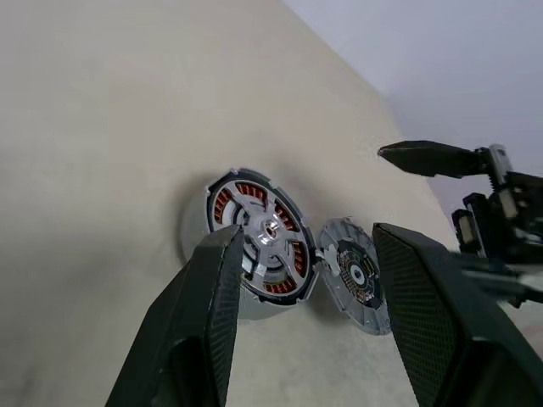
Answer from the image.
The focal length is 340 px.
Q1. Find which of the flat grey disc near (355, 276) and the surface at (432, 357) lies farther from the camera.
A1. The flat grey disc near (355, 276) sits farther back.

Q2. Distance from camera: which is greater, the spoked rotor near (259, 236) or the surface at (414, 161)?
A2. The surface at (414, 161) is further away.

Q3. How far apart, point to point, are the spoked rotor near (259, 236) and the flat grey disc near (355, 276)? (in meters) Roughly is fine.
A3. I'd say 0.08m.

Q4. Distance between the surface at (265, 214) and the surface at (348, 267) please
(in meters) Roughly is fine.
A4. Somewhere around 0.07m.

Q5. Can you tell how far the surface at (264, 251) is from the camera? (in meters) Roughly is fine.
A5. That's 0.17m.

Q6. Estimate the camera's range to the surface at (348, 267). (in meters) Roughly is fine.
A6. About 0.22m from the camera.

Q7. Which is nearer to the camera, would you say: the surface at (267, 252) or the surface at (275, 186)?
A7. Looks like the surface at (267, 252).

